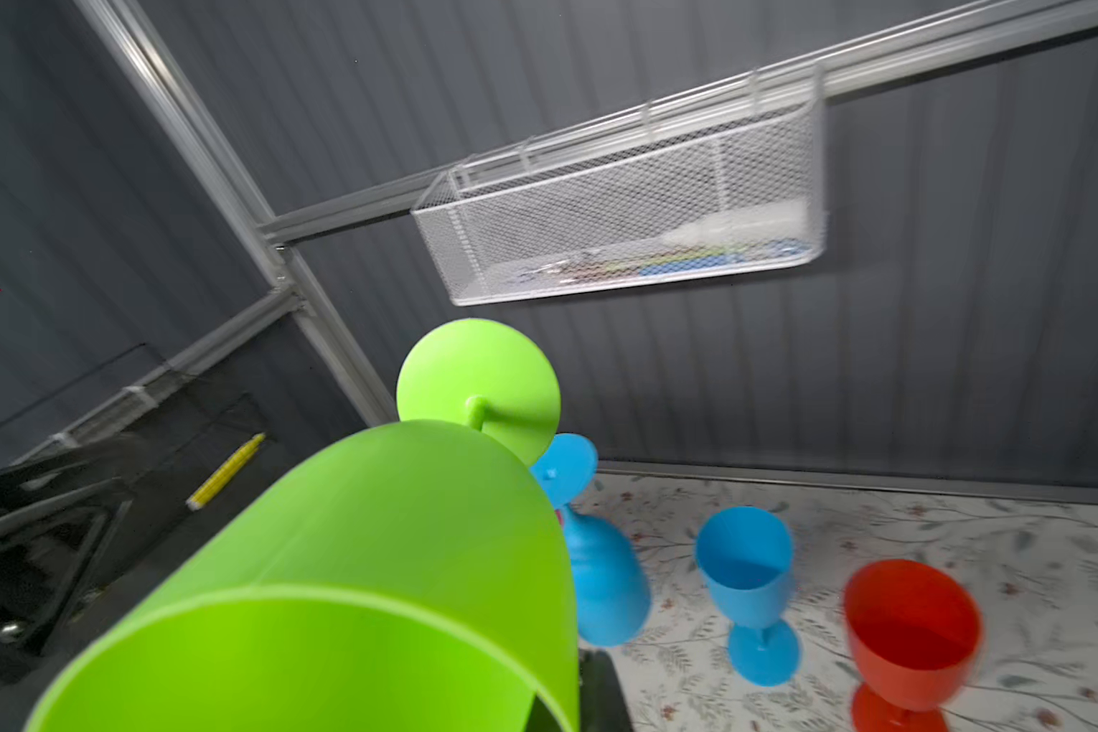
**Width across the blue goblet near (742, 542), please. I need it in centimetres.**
I'd say 6.5 centimetres.

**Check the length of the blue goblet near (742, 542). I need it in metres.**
around 0.185 metres

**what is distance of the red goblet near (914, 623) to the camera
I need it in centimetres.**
38.3 centimetres.

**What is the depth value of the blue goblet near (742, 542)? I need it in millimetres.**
The depth is 471 millimetres.

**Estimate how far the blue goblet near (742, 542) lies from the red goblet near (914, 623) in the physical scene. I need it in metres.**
It's about 0.144 metres.

